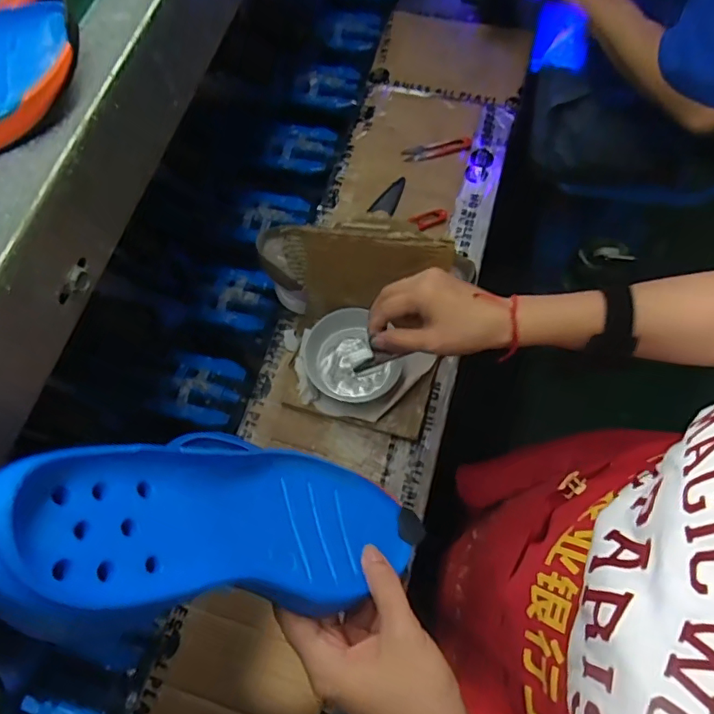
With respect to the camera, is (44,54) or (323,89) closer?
(44,54)

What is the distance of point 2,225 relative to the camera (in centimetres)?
27.9

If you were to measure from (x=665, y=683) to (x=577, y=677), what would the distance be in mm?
71

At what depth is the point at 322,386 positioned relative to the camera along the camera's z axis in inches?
22.70

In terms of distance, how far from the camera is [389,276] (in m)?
0.559

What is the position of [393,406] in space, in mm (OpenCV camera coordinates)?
(42, 58, 603)

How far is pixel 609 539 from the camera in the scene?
29.2cm

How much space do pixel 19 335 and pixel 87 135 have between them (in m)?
0.127

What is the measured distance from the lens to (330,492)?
1.120 feet

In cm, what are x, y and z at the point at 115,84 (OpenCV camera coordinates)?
(-15.2, -17.2, 32.3)

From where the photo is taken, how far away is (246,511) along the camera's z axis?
289 mm

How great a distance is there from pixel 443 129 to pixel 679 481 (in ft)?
2.301

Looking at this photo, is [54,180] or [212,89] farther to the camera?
[212,89]

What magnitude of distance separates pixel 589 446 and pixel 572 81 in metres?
0.680

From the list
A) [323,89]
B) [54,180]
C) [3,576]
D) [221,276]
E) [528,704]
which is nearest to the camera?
[3,576]

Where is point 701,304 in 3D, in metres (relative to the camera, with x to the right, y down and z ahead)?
(0.251, -0.038, 0.373)

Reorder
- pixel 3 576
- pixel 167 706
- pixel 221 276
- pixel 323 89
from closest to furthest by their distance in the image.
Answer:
pixel 3 576
pixel 167 706
pixel 221 276
pixel 323 89

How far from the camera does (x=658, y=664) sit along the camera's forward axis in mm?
211

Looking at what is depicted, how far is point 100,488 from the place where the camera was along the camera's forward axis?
23.7 centimetres

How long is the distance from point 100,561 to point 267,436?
38.6 cm

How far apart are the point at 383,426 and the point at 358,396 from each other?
0.156 ft

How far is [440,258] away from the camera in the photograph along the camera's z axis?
20.66 inches

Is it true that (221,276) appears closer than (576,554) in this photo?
No
